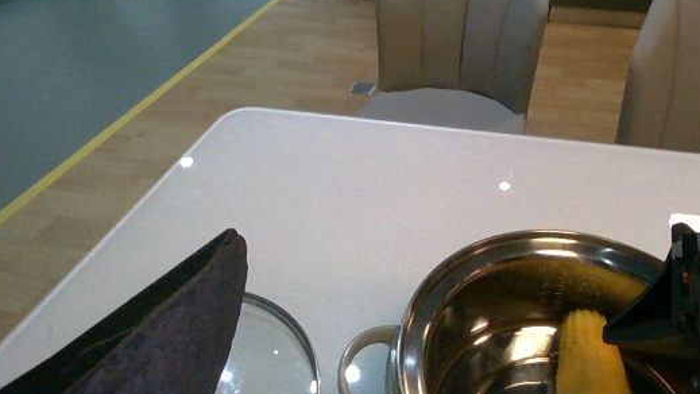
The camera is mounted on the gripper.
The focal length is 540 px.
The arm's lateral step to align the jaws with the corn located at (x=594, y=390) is 11.0 cm to the right.
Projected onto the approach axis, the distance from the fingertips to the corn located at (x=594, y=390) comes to 14.9 cm.
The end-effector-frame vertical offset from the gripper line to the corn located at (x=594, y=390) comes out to 25.6 cm down.
